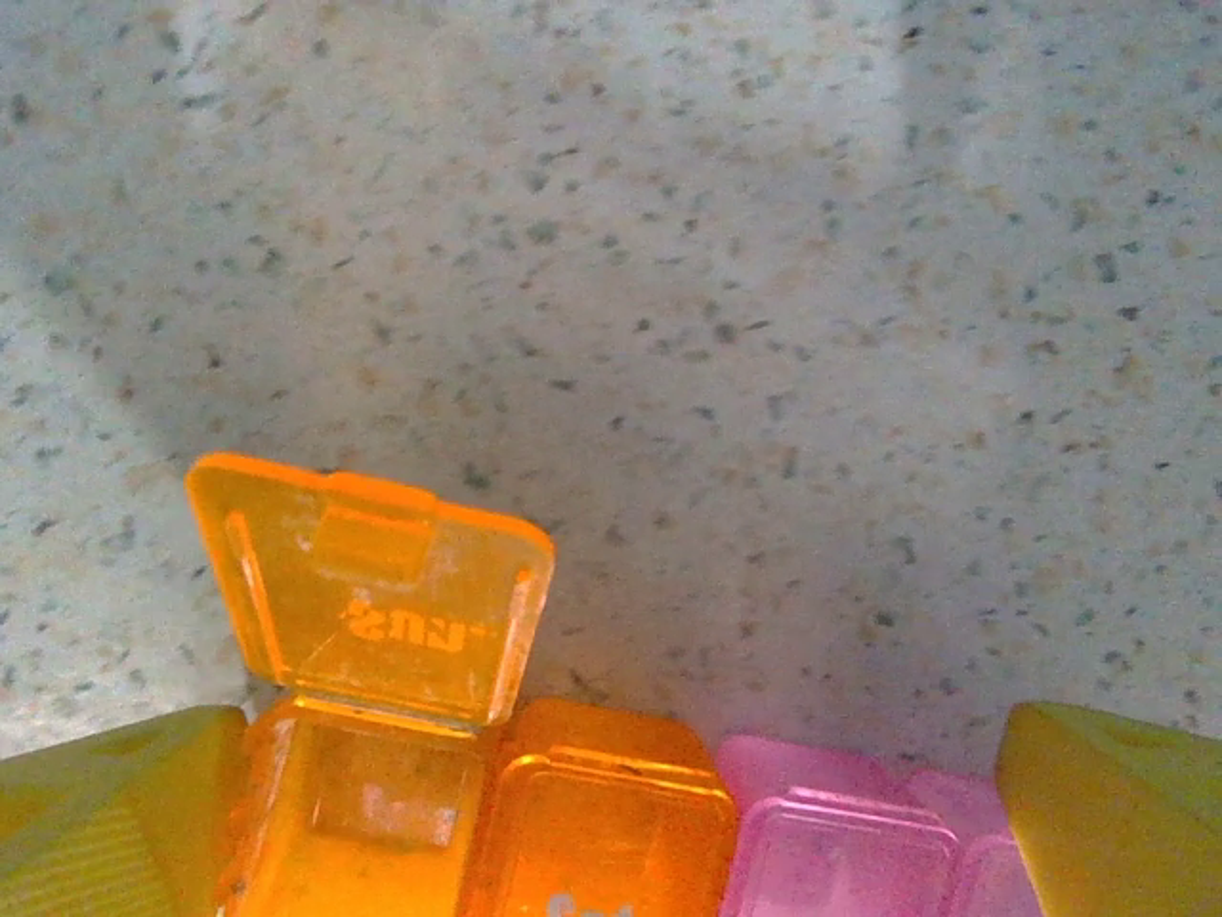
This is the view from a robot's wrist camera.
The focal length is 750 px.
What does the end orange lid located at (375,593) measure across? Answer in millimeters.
37

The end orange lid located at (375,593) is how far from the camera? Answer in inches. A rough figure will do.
3

